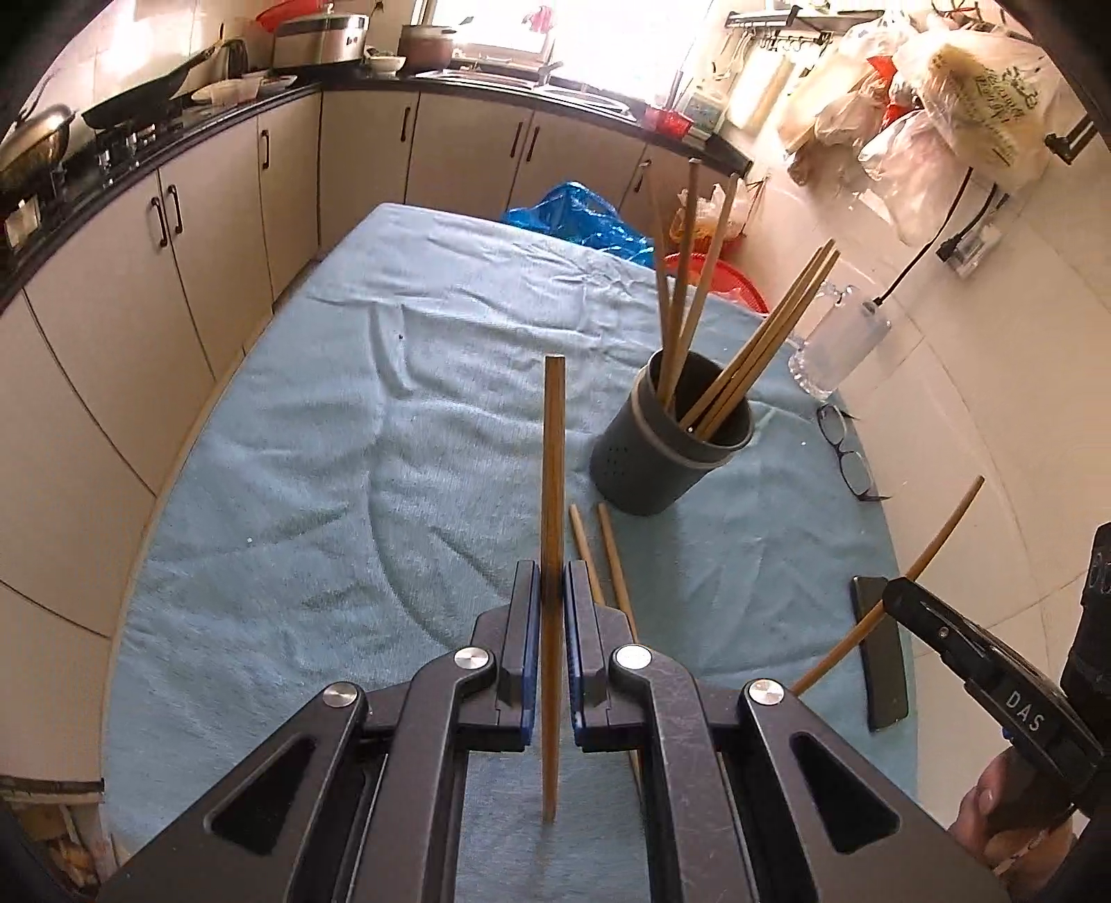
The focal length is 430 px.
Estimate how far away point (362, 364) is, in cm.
31.1
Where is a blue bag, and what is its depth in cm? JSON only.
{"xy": [573, 214], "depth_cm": 78.5}
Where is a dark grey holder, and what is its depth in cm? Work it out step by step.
Position in the image: (646, 462)
Edges: (629, 395), (701, 477)
Size in pixels = √((701 - 629)² + (477 - 395)²) = 109 px
True size ≈ 6.9 cm
Distance = focal length × true size / size in pixels = 430 × 6.9 / 109 = 27.2 cm
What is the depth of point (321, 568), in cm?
22.2
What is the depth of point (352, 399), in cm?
29.1
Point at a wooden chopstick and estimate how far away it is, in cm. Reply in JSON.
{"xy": [553, 365], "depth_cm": 11.4}
